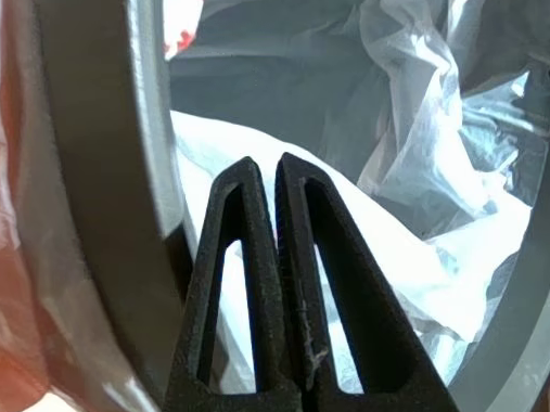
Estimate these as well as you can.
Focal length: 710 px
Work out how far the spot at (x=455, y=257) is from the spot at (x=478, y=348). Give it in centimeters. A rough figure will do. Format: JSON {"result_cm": 3}
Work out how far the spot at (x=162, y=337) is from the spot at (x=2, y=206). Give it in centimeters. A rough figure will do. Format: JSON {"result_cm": 3}
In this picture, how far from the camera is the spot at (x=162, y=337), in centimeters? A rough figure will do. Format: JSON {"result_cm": 11}
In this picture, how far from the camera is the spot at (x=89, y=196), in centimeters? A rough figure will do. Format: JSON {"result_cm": 11}
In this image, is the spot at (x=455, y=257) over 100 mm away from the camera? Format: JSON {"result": true}
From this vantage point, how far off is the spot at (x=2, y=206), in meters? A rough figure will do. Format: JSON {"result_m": 0.11}
